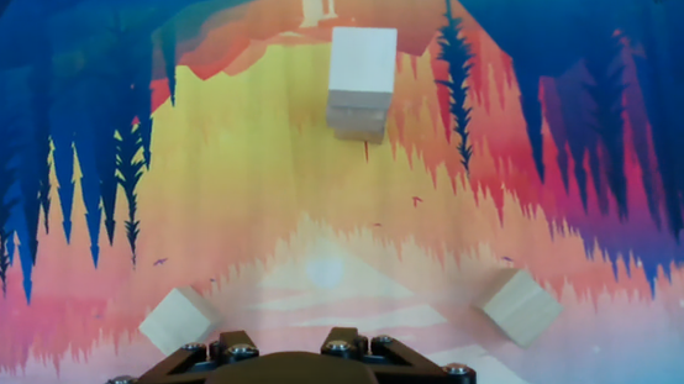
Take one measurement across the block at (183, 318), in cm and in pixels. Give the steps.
Real size ≈ 3.8 cm
Endpoints: (156, 346), (204, 298)
Size in the image = sqrt((204 - 156)^2 + (346 - 298)^2) = 68 px
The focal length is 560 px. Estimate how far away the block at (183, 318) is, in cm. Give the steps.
Depth = focal length * real size / size in the image = 560 * 3.8 / 68 = 31.3 cm
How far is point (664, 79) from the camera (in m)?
0.328
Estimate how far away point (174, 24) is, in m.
0.361
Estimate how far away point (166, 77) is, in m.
0.358
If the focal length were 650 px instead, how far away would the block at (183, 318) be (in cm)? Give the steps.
Depth = focal length * real size / size in the image = 650 * 3.8 / 68 = 36.3 cm
